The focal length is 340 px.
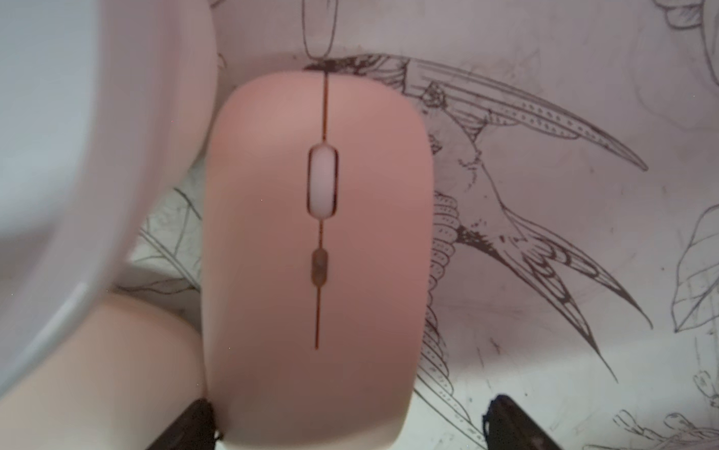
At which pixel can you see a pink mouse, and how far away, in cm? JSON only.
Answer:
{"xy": [317, 261], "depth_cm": 8.5}

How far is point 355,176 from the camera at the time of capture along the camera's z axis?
0.273 ft

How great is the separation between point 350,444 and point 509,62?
4.24 inches

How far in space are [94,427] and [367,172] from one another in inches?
3.70

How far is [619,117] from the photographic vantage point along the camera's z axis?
0.348ft

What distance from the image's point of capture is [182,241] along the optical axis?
0.099 meters

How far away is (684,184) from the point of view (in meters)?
0.115

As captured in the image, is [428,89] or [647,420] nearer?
[428,89]

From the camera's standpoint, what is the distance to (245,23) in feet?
0.279

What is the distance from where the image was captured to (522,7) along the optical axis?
0.095 m

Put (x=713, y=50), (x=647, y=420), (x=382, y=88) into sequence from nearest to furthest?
(x=382, y=88) → (x=713, y=50) → (x=647, y=420)

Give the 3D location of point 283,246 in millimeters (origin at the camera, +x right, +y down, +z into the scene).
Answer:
(-19, 5, 84)

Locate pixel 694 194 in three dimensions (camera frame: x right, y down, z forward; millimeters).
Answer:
(110, -9, 116)

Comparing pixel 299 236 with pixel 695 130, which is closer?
pixel 299 236

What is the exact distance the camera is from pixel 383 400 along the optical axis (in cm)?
9.2

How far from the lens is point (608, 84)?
0.338 feet

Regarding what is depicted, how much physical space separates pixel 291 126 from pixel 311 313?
43 mm

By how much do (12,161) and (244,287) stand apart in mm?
50
